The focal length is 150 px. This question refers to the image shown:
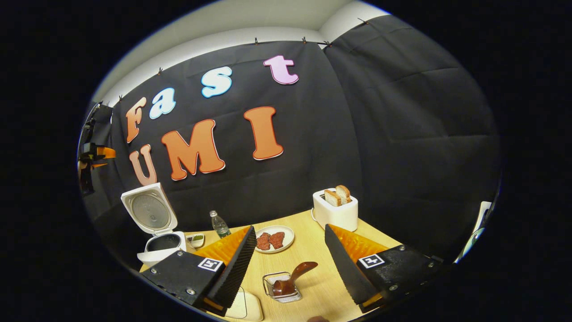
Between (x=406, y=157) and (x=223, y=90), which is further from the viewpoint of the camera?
(x=223, y=90)

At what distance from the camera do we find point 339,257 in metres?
0.086

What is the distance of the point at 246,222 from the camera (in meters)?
0.789

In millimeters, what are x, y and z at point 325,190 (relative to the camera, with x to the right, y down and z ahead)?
(155, 117, 537)

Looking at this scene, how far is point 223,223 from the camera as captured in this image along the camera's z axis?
1.692 ft

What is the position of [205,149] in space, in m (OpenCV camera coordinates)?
(-0.427, -0.090, 0.678)

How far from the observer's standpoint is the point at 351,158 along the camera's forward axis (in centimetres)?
85.0

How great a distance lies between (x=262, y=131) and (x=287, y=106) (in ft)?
0.703

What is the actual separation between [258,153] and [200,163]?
32.7cm

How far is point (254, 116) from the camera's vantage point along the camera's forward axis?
0.710 m

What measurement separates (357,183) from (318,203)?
498mm

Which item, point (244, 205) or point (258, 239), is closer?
point (258, 239)

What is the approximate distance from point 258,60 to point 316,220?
1085 millimetres

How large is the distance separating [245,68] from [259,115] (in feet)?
1.247

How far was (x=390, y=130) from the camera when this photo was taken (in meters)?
0.574

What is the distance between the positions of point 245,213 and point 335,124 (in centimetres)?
81.2

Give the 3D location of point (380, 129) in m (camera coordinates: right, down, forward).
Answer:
(0.513, -0.214, 0.632)

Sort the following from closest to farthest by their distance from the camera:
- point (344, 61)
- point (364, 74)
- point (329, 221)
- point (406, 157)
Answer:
point (329, 221) < point (406, 157) < point (364, 74) < point (344, 61)

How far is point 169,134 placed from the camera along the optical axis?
0.607 metres

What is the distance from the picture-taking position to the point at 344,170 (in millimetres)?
856

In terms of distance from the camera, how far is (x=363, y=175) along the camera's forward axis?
0.824 m

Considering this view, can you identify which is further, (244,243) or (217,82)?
(217,82)

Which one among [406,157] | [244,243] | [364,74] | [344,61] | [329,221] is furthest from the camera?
[344,61]
